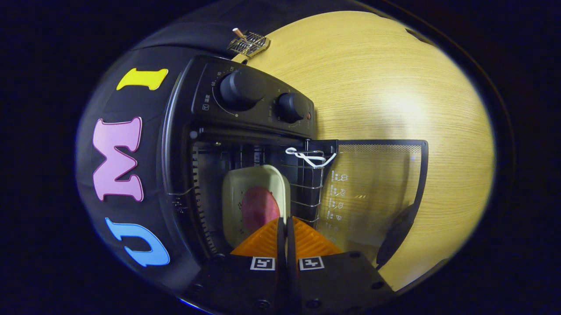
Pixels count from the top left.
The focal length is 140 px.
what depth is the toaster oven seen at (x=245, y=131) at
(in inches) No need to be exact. 4 inches
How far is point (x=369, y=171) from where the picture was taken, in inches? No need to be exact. 7 inches
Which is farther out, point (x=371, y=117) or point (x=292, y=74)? point (x=292, y=74)
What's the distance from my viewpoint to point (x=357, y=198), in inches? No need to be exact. 7 inches
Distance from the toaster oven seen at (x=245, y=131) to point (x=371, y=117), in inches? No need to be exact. 6 inches
